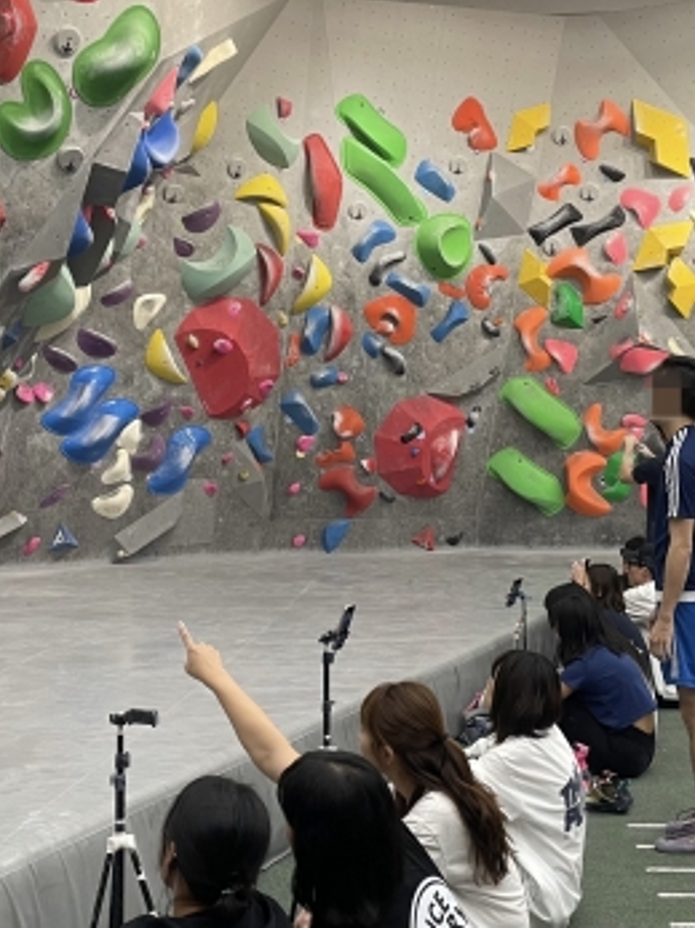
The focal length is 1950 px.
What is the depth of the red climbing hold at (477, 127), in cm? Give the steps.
Endpoints: (464, 98), (489, 151)
True span ≈ 35.2 cm
Span in the image = sqrt((489 - 464)^2 + (151 - 98)^2) = 59 px
Depth = focal length * true span / span in the image = 1950 * 35.2 / 59 = 1163.4 cm
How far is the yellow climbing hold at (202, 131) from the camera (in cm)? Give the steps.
Endpoints: (213, 101), (197, 154)
True span ≈ 28.7 cm
Span in the image = sqrt((213 - 197)^2 + (154 - 101)^2) = 55 px
Depth = focal length * true span / span in the image = 1950 * 28.7 / 55 = 1017.5 cm
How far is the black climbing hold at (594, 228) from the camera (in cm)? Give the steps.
Endpoints: (572, 239), (626, 212)
True span ≈ 35.8 cm
Span in the image = sqrt((626 - 572)^2 + (239 - 212)^2) = 60 px
Depth = focal length * true span / span in the image = 1950 * 35.8 / 60 = 1163.5 cm
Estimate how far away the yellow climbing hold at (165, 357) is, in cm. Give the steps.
Endpoints: (153, 329), (183, 385)
True span ≈ 33.1 cm
Span in the image = sqrt((183 - 153)^2 + (385 - 329)^2) = 64 px
Depth = focal length * true span / span in the image = 1950 * 33.1 / 64 = 1008.5 cm
